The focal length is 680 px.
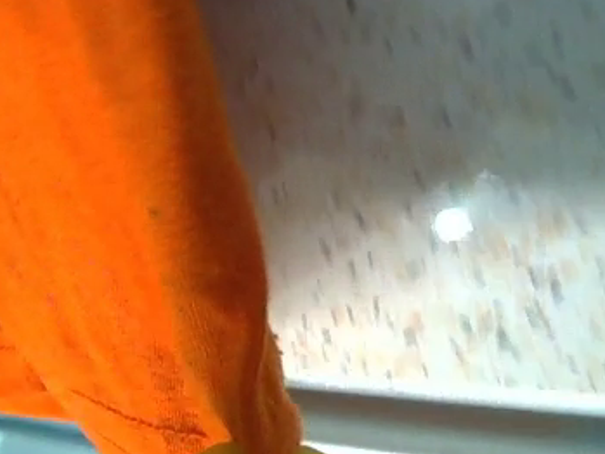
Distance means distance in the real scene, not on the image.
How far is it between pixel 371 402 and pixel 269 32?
0.306 feet

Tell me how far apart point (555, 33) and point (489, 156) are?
0.024 metres

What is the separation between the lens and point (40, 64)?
130 mm

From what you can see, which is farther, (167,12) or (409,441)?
(409,441)

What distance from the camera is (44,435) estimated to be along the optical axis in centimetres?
24.7

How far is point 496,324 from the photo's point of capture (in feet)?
0.456

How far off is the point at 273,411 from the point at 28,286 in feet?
0.286

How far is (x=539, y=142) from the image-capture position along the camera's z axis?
11.7cm

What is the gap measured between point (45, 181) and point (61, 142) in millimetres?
10

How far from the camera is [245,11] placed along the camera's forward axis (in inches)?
4.98

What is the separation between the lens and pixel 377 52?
120 millimetres

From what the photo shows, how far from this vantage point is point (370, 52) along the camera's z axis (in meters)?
0.121

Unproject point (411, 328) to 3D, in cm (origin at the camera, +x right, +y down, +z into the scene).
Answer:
(2.3, 2.2, 14.8)

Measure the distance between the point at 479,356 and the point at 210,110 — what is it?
7.5 cm

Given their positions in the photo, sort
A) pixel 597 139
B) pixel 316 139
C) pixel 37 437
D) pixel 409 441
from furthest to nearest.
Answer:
pixel 37 437 → pixel 409 441 → pixel 316 139 → pixel 597 139

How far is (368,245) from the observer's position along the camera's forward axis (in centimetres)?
14.2

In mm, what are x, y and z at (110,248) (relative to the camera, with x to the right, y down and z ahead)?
(-41, 5, 141)

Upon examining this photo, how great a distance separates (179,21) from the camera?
122 millimetres

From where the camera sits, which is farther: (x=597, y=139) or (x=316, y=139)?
(x=316, y=139)

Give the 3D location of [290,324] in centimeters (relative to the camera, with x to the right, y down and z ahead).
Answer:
(-0.3, 2.4, 16.3)

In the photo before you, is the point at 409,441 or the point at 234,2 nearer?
the point at 234,2

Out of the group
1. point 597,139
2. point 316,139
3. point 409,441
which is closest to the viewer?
point 597,139

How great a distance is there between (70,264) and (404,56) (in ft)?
0.271
